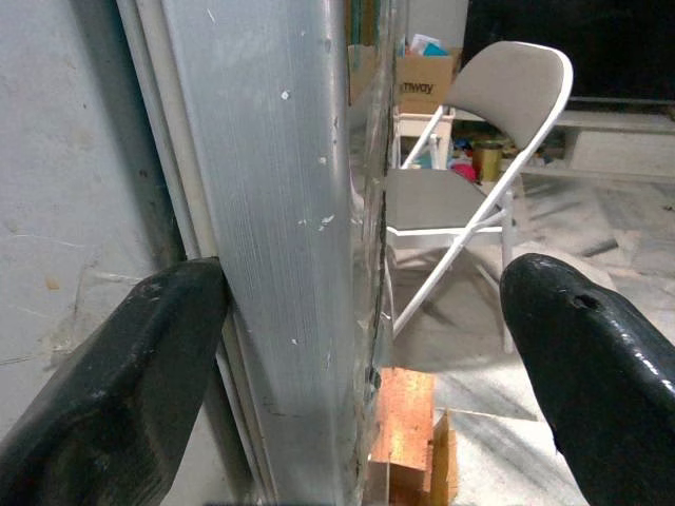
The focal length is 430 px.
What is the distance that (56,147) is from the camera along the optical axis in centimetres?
7.6

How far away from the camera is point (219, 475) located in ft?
0.434

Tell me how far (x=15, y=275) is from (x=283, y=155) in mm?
61

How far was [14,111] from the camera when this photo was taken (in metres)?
0.072

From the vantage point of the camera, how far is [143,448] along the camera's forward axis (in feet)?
0.205

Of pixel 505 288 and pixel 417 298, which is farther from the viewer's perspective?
pixel 417 298

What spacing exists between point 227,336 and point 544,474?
0.963 meters

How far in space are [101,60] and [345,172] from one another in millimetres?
46

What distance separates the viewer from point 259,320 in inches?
3.72

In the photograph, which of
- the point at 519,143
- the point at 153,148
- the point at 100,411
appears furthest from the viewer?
the point at 519,143

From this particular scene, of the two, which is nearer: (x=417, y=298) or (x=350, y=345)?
(x=350, y=345)

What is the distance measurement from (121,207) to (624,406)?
0.092m

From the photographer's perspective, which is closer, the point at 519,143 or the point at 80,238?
the point at 80,238

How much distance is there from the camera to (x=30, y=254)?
84mm

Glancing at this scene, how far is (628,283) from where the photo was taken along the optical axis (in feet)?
4.349

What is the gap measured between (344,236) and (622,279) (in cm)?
153.6

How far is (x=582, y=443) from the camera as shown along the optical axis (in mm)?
71

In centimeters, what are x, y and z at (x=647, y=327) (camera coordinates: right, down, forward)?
(4.6, 1.2, 6.5)

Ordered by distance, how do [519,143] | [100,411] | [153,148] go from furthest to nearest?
1. [519,143]
2. [153,148]
3. [100,411]

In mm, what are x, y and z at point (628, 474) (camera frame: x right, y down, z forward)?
(41, 32, 62)

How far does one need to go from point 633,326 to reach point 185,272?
0.252 feet

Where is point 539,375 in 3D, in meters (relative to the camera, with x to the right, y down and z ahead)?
(0.039, 0.025, 0.085)

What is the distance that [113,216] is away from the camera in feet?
0.277
